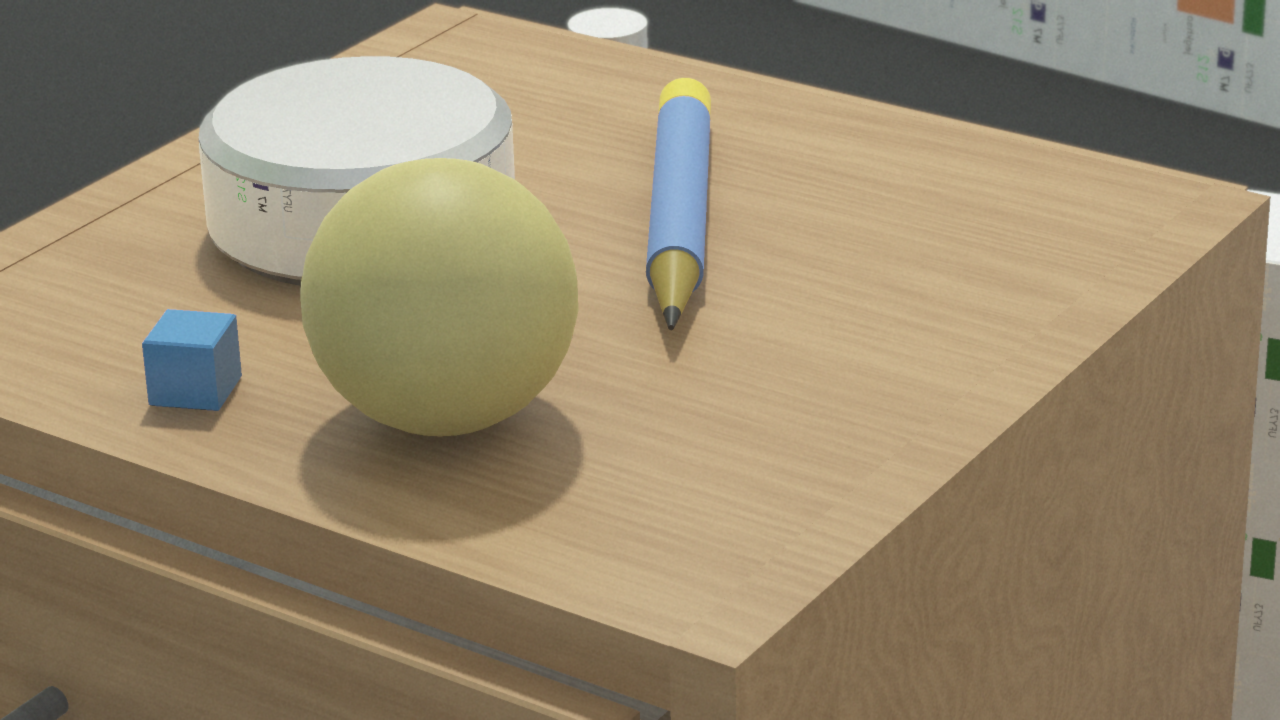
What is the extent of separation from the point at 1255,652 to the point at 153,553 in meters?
0.49

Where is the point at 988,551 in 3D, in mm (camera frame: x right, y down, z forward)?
(85, 47, 774)

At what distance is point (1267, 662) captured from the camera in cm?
111.9

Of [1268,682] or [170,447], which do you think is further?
[1268,682]

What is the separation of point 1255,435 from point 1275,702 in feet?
0.35

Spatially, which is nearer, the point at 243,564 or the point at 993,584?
the point at 993,584

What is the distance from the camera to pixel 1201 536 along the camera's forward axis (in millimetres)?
898

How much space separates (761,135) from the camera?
925mm

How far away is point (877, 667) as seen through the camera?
736mm

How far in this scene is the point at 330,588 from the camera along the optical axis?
740 mm

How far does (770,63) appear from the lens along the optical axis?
156.28 inches

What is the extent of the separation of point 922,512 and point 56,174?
3.09 metres

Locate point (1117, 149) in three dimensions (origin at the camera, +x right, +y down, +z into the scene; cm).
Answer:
(55.9, -24.6, 371.2)

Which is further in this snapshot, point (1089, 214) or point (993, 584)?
point (1089, 214)

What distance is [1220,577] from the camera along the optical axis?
3.019 feet

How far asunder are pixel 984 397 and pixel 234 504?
0.607ft

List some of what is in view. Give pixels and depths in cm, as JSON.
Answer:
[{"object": "ball", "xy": [439, 296], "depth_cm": 72.9}, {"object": "marker", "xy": [679, 196], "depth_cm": 85.3}]

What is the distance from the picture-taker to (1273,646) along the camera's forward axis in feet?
3.66
